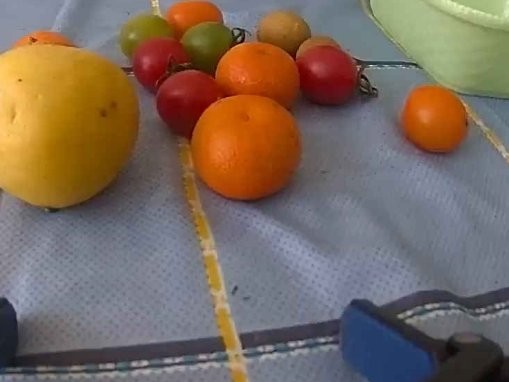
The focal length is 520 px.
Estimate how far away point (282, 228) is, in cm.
17.8
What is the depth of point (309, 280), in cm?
16.3
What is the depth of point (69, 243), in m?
0.17
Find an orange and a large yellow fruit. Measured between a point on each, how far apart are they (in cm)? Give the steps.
Orange: at (247, 148), depth ≈ 17.5 cm
Large yellow fruit: at (51, 117), depth ≈ 15.1 cm
Difference across the image ≈ 6.2 cm
Depth difference = 17.5 - 15.1 = 2.4 cm
Straight-line distance = √(difference across the image² + depth difference²) = √(6.2² + 2.4²) = 6.6 cm
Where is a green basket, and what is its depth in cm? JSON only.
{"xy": [489, 26], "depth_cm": 21.0}
